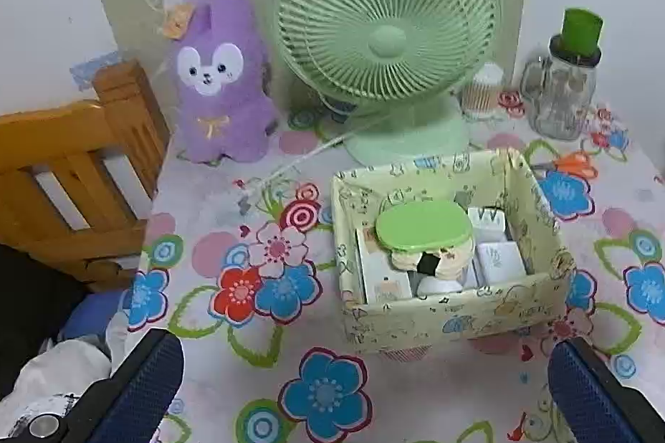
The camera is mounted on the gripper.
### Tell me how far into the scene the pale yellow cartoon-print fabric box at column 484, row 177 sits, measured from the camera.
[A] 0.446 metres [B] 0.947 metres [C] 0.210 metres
A

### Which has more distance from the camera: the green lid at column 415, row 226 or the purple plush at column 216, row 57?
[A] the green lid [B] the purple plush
B

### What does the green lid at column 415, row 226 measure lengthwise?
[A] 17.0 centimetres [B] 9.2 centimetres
B

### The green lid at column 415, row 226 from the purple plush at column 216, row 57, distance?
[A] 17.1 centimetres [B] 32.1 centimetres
B

